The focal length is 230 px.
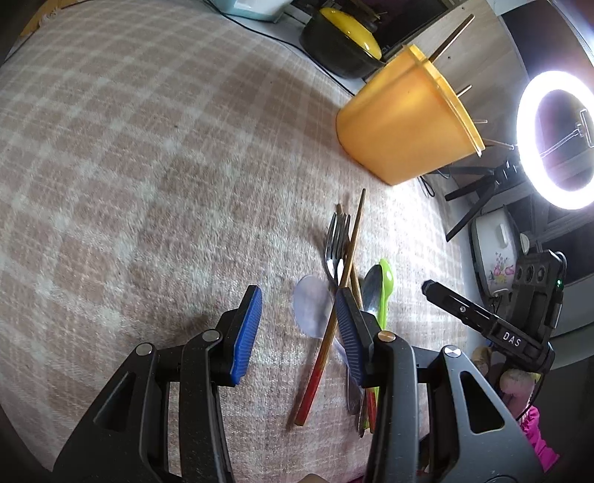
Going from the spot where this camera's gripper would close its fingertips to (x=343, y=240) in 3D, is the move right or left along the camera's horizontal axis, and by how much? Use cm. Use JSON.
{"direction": "right", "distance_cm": 3.9}

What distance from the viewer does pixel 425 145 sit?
0.201 meters

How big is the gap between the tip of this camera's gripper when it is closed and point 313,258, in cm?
4.9

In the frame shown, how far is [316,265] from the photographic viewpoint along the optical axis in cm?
17.5

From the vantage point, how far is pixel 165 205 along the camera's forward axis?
0.121m

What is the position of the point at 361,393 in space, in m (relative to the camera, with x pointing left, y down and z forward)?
(-0.056, 0.139, 0.160)

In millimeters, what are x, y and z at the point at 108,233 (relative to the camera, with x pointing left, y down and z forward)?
(106, -1, 96)

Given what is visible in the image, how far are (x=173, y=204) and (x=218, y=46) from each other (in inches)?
8.24

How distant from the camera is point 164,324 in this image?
0.334 ft

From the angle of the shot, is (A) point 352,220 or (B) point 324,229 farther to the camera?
(A) point 352,220

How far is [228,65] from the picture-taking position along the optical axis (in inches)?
7.25

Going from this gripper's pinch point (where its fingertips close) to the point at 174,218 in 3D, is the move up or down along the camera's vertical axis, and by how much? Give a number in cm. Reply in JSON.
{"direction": "up", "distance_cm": 4.5}

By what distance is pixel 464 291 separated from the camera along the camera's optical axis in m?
0.391

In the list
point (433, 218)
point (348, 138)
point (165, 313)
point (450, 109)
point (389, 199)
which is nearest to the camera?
point (165, 313)

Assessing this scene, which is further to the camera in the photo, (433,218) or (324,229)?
(433,218)

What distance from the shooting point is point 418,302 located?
0.824 feet

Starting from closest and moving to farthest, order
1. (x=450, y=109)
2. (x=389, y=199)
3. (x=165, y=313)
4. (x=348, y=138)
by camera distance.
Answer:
1. (x=165, y=313)
2. (x=450, y=109)
3. (x=348, y=138)
4. (x=389, y=199)

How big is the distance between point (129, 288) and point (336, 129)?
259mm

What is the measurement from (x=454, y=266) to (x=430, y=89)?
1.169 feet

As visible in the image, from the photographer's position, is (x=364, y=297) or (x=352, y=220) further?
(x=352, y=220)

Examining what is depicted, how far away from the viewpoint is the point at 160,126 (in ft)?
0.422

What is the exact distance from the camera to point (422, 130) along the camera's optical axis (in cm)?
18.4

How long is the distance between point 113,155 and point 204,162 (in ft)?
0.220

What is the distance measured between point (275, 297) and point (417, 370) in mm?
102

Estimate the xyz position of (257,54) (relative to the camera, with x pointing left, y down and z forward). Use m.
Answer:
(0.050, -0.226, 0.218)

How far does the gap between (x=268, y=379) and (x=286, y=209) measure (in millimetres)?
122

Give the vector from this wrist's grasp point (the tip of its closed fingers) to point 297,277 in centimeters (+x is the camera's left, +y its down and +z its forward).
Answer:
(0.0, -0.5, 3.0)
